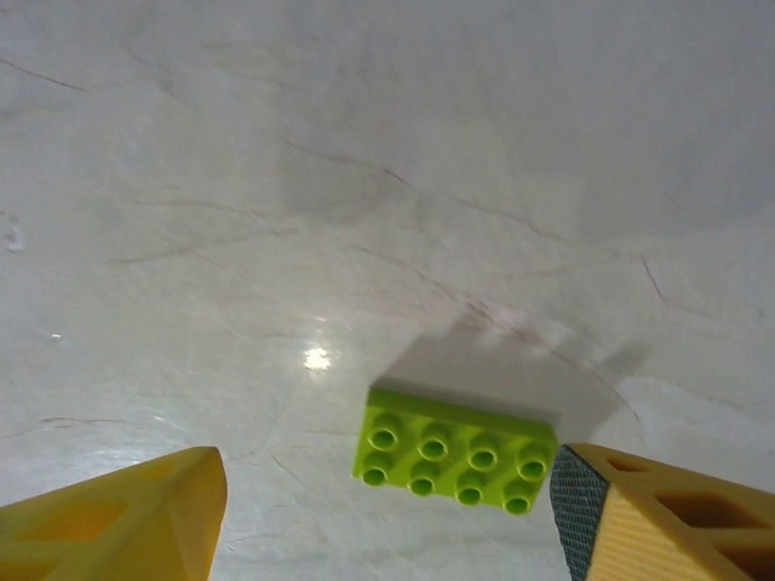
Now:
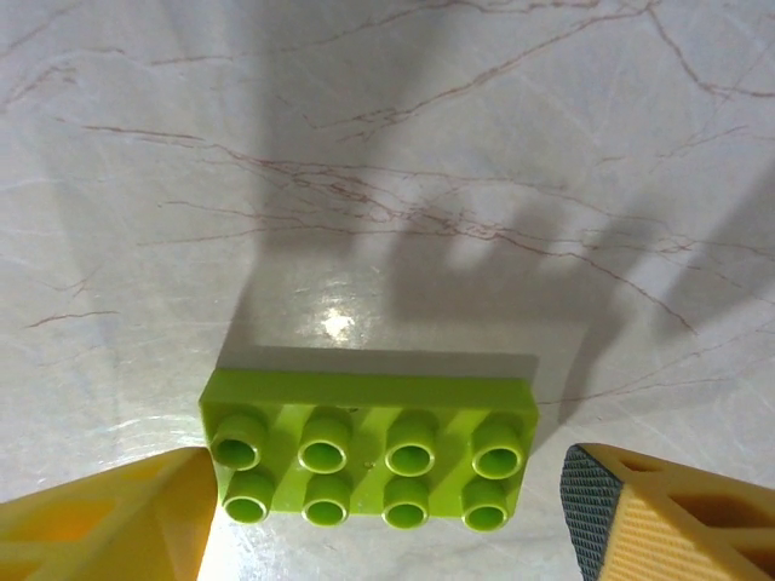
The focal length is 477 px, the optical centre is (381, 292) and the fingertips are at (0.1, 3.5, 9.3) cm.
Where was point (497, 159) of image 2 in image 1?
[555, 308]
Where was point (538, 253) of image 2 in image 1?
[568, 362]
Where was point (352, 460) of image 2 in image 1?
[449, 455]
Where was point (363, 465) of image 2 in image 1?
[449, 461]
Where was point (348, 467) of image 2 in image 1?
[445, 459]
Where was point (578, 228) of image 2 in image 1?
[591, 354]
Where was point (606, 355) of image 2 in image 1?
[598, 426]
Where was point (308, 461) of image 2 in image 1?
[423, 451]
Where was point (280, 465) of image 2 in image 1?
[401, 453]
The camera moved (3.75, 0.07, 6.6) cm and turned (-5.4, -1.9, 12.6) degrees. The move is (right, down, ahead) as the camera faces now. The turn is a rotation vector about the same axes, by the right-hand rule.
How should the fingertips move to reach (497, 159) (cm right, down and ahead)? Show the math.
Match in image 1: (555, 308)
Lens distortion: small
Corrected for the turn = (555, 308) rotated by (5.4, 1.9, -12.6) degrees = (568, 222)
Disparity in x = 568 - 497 = 71 px
Pixels from centre = 568 - 381 = 187 px
Depth = (focal length × move right - pixels from centre × move ahead) / disparity = (477 × 3.75 - 187 × 6.6) / 71 = (1788.75 - 1234.2) / 71 = 554.55 / 71 = 7.8 cm
Right of the camera = (x - centre x) × depth / focal length = (497 - 381) × 7.8 / 477 = 1.9 cm
Down from the camera = (y - centre y) × depth / focal length = (159 - 292) × 7.8 / 477 = -2.2 cm
From the fingertips = (right, down, depth) - fingertips = (1.9, -2.2, 7.8) - (0.1, 3.5, 9.3) = (1.8, -5.7, -1.5) cm
Would closing now pinch that exact spot? no
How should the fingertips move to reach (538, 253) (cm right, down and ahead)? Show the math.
Match in image 1: (568, 362)
Lens distortion: small
Corrected for the turn = (568, 362) rotated by (5.4, 1.9, -12.6) degrees = (591, 273)
Disparity in x = 591 - 538 = 53 px
Pixels from centre = 591 - 381 = 210 px
Depth = (focal length × move right - pixels from centre × move ahead) / disparity = (477 × 3.75 - 210 × 6.6) / 53 = (1788.75 - 1386) / 53 = 402.75 / 53 = 7.6 cm
Right of the camera = (x - centre x) × depth / focal length = (538 - 381) × 7.6 / 477 = 2.5 cm
Down from the camera = (y - centre y) × depth / focal length = (253 - 292) × 7.6 / 477 = -0.6 cm
From the fingertips = (right, down, depth) - fingertips = (2.5, -0.6, 7.6) - (0.1, 3.5, 9.3) = (2.4, -4.1, -1.7) cm
Would closing now pinch that exact spot? no
